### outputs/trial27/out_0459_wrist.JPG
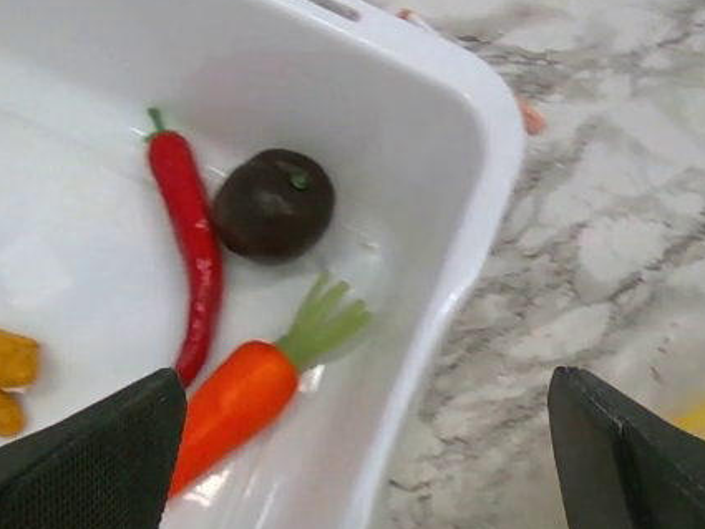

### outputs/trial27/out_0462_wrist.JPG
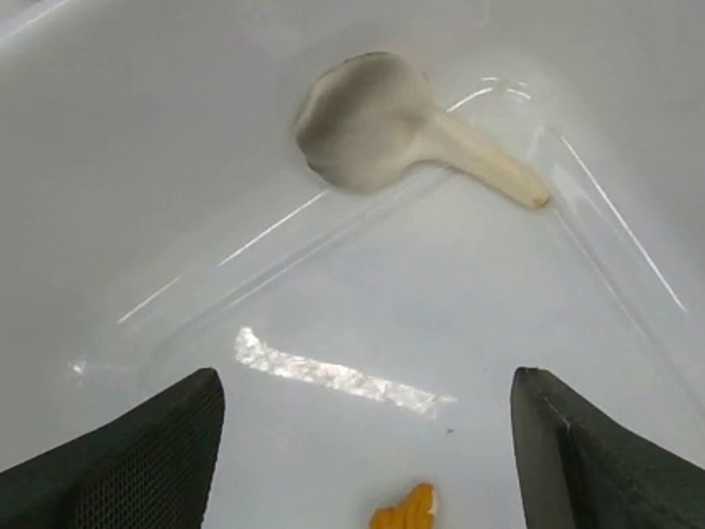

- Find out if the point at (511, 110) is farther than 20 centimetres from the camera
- yes
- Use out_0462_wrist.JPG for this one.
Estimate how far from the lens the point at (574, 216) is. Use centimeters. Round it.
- approx. 30 centimetres
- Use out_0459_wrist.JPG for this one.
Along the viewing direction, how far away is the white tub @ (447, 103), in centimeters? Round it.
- approx. 31 centimetres
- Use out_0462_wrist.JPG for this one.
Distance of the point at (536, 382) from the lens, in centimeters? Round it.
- approx. 13 centimetres
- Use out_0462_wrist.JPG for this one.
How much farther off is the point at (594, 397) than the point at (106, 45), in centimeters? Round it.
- approx. 8 centimetres
